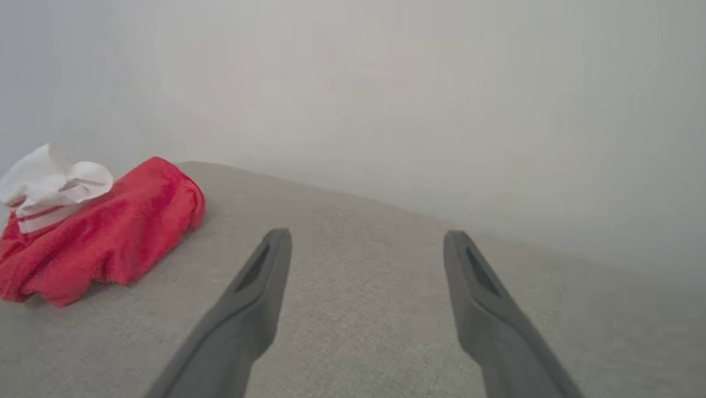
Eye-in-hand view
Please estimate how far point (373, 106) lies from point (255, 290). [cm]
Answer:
50.2
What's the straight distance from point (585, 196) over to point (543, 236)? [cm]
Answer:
7.8
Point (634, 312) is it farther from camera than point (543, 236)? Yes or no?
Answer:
no
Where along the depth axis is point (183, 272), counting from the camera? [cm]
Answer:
35.1
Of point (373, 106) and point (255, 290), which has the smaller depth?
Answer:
point (255, 290)
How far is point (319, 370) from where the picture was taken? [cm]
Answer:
24.0
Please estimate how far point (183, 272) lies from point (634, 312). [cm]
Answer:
35.7
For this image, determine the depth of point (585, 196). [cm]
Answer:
45.1
